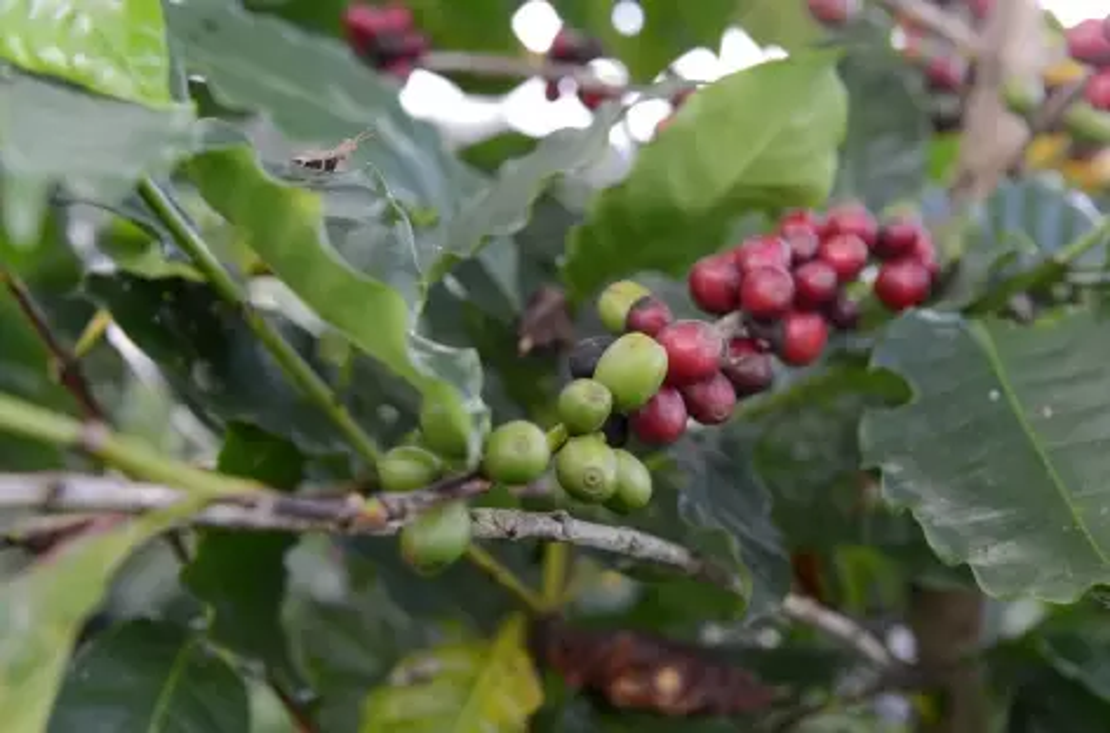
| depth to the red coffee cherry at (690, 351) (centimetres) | 35 |
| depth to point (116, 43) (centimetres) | 33 |
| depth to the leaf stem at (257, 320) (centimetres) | 38 |
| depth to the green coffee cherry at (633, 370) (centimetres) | 34 |
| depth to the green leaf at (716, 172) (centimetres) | 42 |
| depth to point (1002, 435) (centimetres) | 38 |
